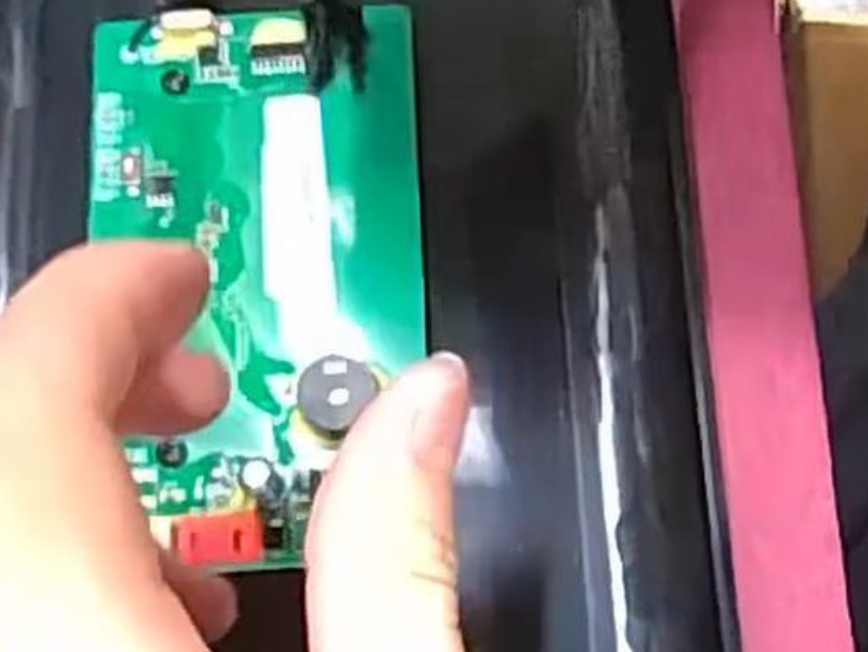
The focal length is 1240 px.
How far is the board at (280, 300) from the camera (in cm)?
22.2
